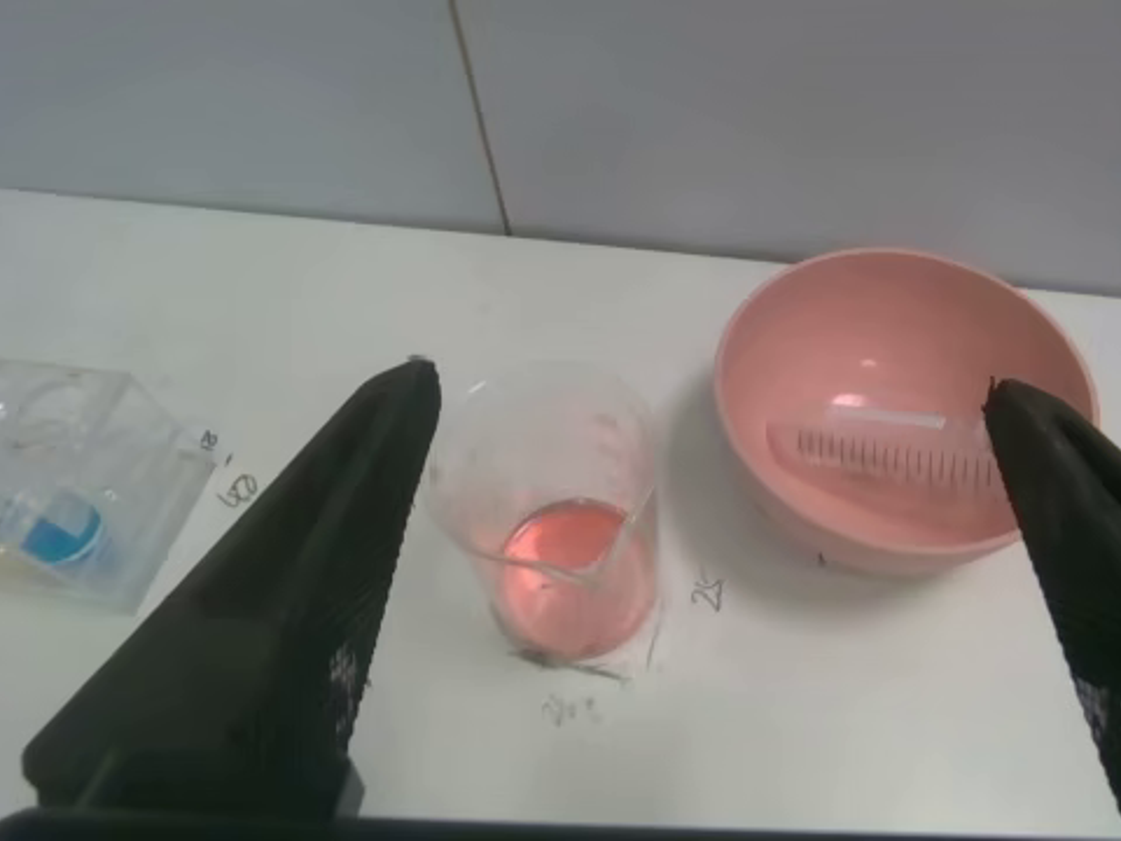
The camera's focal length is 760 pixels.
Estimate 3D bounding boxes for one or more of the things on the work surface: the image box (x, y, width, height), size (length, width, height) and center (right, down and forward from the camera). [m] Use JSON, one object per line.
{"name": "pink bowl", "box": [715, 248, 383, 327], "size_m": [0.153, 0.138, 0.076], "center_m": [0.135, 0.003, 0.318]}

